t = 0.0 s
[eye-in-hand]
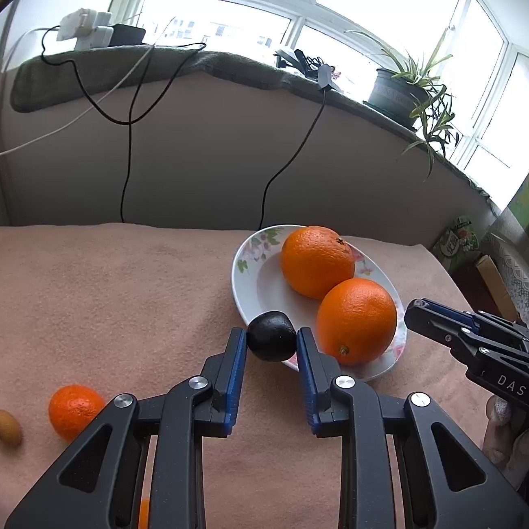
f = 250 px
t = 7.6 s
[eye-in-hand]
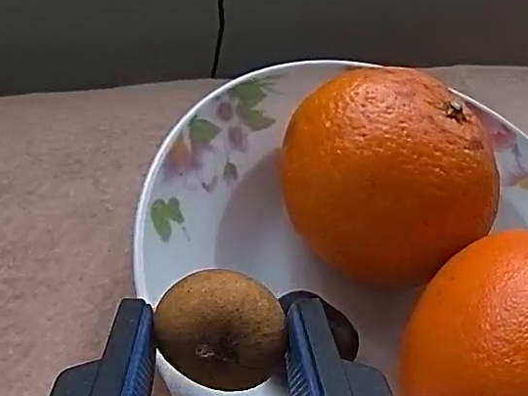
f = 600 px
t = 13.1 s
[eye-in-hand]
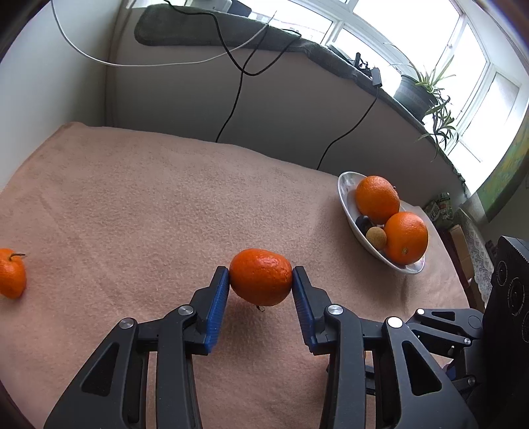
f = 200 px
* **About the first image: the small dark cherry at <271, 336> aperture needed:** 24mm
